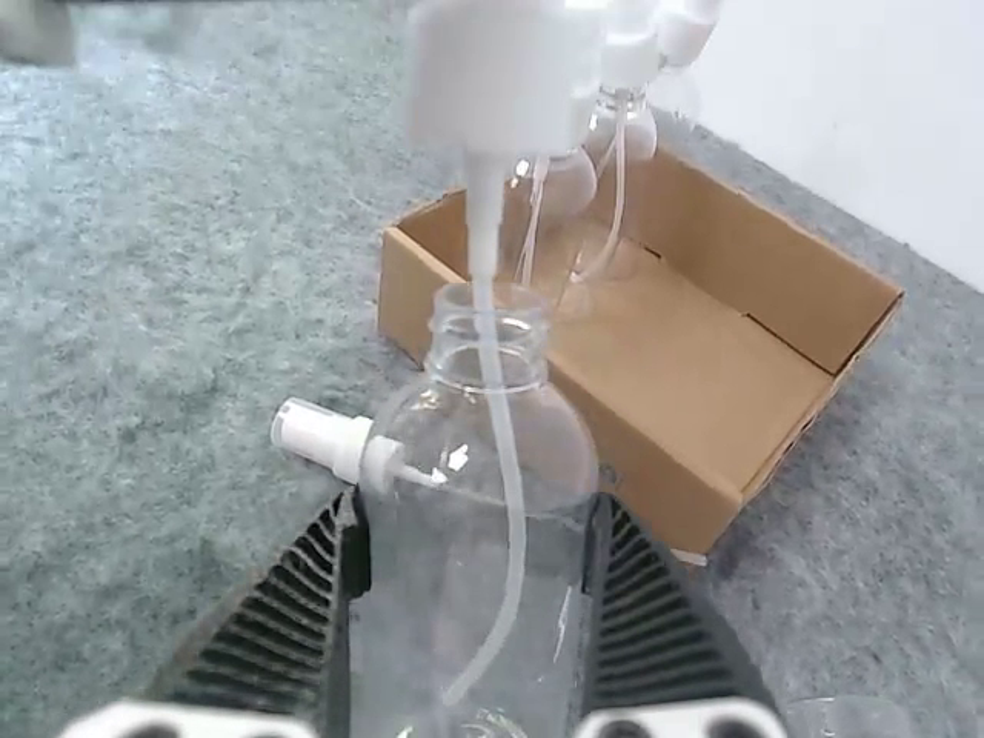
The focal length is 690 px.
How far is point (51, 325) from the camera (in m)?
0.260
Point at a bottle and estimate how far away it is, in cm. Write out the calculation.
Pixel: (446, 546)
Opposite edges: (366, 506), (586, 517)
Size in the image = √((586 − 366)² + (517 − 506)²) = 220 px
True size ≈ 4.0 cm
Depth = focal length × true size / size in the image = 690 × 4.0 / 220 = 12.5 cm
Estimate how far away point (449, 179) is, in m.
0.375
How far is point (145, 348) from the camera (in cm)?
26.2
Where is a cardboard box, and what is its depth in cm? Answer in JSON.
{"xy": [704, 360], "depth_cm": 31.9}
